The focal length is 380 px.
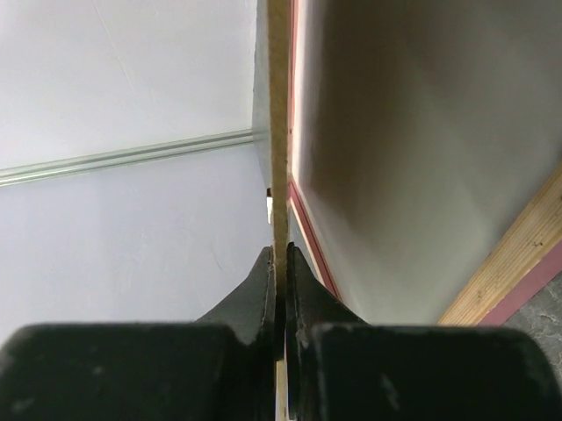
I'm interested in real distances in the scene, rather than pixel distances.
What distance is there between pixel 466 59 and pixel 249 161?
856 mm

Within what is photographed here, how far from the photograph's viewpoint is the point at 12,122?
0.74 meters

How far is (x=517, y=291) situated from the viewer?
160 millimetres

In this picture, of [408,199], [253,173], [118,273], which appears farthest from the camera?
[253,173]

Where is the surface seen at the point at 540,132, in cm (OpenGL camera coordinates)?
(9.4, 2.8, -13.5)

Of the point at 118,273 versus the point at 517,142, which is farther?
the point at 118,273

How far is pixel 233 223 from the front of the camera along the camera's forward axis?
0.94 meters

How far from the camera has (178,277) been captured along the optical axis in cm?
89.0

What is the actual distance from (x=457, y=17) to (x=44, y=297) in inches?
37.61

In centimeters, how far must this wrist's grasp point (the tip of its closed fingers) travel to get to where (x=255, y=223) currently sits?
80.1

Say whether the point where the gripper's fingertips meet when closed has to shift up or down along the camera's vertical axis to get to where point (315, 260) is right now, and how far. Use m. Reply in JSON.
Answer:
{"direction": "down", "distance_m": 0.047}

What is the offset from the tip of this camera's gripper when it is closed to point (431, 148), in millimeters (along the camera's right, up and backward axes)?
(77, 49, -45)

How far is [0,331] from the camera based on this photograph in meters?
0.82

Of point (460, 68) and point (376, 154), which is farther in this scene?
point (376, 154)

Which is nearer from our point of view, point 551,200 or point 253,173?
point 551,200

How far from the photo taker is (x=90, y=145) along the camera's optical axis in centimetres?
88.5

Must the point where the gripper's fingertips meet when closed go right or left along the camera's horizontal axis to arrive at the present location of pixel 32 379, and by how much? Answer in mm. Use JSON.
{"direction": "left", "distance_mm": 21}

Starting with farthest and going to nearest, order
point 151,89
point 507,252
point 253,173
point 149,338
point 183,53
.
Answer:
1. point 253,173
2. point 151,89
3. point 183,53
4. point 507,252
5. point 149,338

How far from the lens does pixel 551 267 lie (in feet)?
0.46

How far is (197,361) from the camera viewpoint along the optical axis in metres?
0.03

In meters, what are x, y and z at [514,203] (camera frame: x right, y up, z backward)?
(0.095, 0.003, -0.153)

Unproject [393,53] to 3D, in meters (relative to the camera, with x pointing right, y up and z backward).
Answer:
(0.063, 0.088, -0.212)

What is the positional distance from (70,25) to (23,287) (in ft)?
1.93

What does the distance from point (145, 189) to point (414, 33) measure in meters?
0.86

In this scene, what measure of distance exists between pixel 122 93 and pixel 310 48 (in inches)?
20.11

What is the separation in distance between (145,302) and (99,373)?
0.91 metres

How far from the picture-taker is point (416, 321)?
252 millimetres
